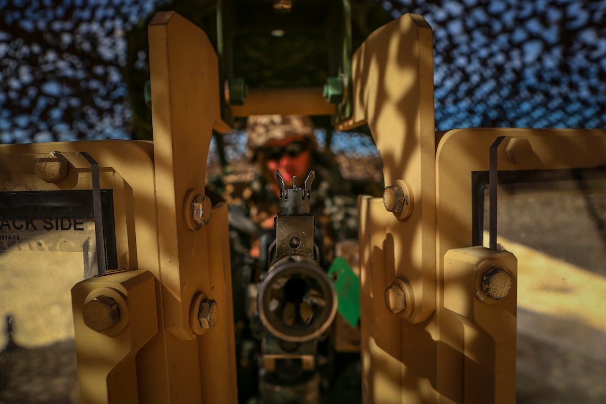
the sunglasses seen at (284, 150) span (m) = 0.15
